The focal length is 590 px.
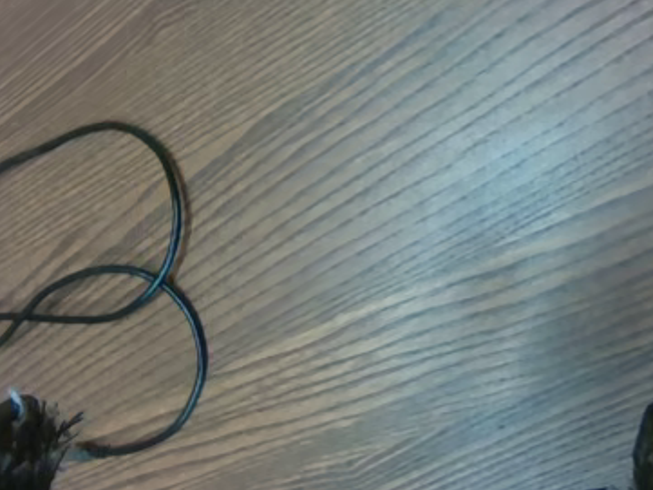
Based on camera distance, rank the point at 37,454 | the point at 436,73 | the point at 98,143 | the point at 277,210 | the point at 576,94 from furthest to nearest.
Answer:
the point at 98,143, the point at 277,210, the point at 436,73, the point at 576,94, the point at 37,454

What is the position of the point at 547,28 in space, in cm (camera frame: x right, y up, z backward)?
(10.7, 10.5, -27.4)

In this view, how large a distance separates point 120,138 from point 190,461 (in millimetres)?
202

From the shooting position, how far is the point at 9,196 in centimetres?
40.6

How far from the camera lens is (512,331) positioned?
28.6cm

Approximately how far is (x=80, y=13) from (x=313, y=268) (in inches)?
9.05

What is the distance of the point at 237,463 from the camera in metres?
0.348

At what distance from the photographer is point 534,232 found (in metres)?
0.280

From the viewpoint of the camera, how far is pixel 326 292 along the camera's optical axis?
0.322 meters

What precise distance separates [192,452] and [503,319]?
0.201 metres

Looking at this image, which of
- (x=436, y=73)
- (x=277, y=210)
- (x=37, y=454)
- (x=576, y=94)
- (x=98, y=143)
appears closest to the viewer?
(x=37, y=454)

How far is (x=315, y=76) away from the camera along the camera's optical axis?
0.320 m

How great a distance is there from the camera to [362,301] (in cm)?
31.5

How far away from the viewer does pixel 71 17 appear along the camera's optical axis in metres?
0.381

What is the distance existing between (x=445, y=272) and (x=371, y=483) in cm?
12.1

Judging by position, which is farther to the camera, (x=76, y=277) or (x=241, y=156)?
(x=76, y=277)

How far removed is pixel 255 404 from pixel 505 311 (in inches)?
5.93

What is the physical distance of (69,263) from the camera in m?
0.389

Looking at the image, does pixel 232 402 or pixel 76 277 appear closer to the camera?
pixel 232 402

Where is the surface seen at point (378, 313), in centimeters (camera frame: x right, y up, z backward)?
(2.8, -3.6, -31.2)

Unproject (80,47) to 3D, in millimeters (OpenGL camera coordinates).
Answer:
(-159, 128, -380)

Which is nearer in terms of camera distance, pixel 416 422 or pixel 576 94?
pixel 576 94

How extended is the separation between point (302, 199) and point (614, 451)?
198 millimetres
